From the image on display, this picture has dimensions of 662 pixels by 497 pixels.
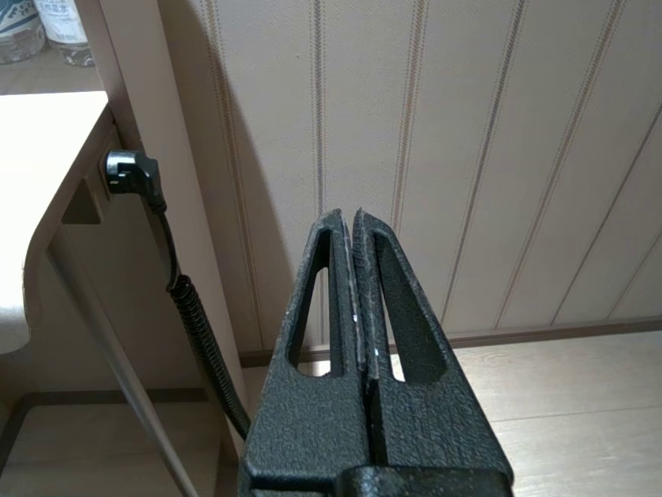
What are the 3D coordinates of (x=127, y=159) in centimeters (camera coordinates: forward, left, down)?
(38.5, 16.2, -7.1)

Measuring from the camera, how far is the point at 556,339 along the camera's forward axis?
1.09m

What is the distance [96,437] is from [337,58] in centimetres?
86.7

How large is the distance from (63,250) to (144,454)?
2.424ft

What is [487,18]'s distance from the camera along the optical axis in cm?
58.6

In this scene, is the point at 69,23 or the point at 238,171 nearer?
the point at 69,23

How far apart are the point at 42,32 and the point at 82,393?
0.82 meters

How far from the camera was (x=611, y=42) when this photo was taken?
0.63 meters

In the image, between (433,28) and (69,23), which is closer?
(69,23)

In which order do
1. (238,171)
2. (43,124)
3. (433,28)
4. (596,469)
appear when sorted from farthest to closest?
(596,469), (238,171), (433,28), (43,124)

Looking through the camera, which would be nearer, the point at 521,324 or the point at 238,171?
the point at 238,171

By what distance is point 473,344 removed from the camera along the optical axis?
1080mm

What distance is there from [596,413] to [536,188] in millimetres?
488

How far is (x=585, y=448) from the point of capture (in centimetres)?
93.7

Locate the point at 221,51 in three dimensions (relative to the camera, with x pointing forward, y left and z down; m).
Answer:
(0.573, 0.130, -0.231)

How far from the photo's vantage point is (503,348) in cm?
107.6

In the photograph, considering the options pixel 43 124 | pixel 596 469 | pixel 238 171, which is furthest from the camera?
pixel 596 469

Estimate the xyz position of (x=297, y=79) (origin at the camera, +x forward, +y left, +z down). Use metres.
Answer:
(0.611, 0.043, -0.209)

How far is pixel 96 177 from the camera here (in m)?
0.37

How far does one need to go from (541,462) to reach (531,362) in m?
0.20

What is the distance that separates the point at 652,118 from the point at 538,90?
188 mm

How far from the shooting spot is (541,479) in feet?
2.95

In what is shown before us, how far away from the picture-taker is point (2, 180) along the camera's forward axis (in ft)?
1.04
